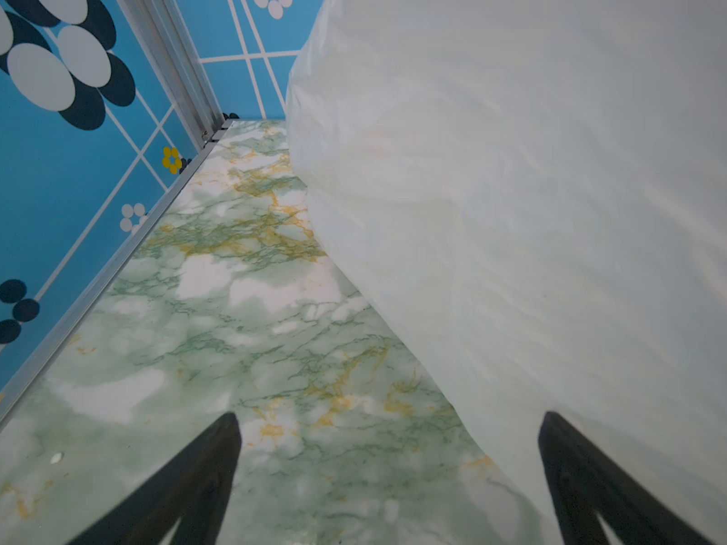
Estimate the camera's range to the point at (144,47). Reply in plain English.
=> From where the picture was taken, the point at (144,47) is about 35.4 centimeters away.
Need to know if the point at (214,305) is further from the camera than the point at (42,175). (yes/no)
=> no
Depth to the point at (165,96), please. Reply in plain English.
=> The point at (165,96) sits 38.7 centimeters from the camera.
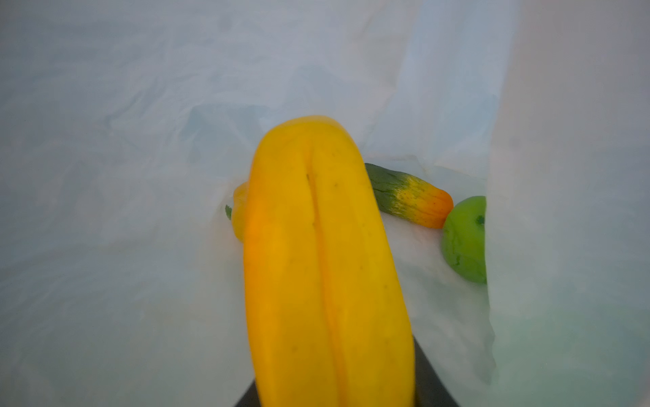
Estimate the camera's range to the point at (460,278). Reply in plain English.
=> From where the picture was taken, the point at (460,278) is about 23.6 centimeters away.
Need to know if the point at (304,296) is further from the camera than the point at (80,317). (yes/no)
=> no
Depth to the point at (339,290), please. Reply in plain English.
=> The point at (339,290) sits 6.3 centimeters from the camera.
